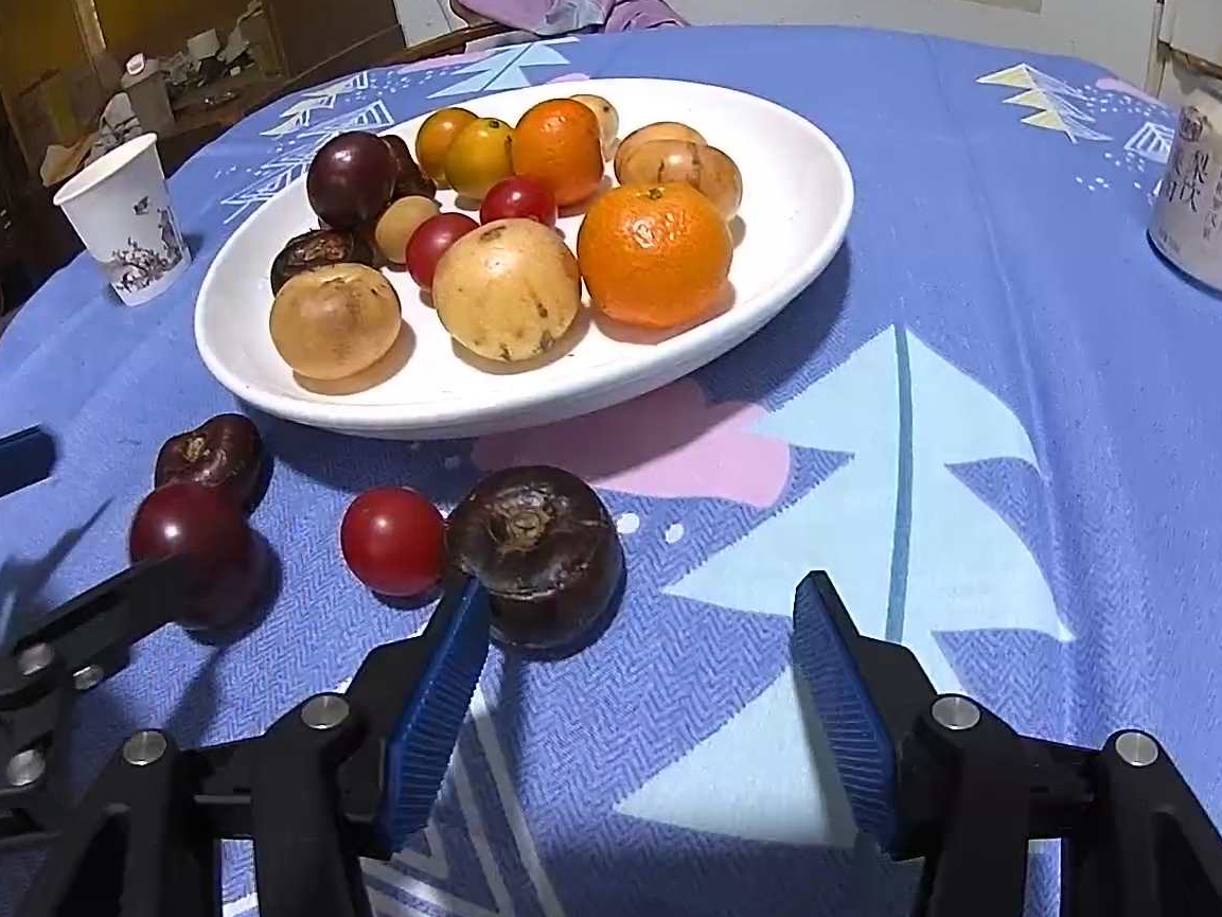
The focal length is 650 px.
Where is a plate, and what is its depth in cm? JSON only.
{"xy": [230, 316], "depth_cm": 20.9}
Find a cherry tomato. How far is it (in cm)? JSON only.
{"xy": [389, 531], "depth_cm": 14.3}
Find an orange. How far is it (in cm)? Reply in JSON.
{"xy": [654, 249], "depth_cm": 17.8}
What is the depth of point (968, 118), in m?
0.343
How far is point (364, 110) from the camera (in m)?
0.464
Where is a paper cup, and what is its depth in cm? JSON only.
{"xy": [112, 201], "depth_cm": 24.7}
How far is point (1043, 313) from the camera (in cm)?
20.7
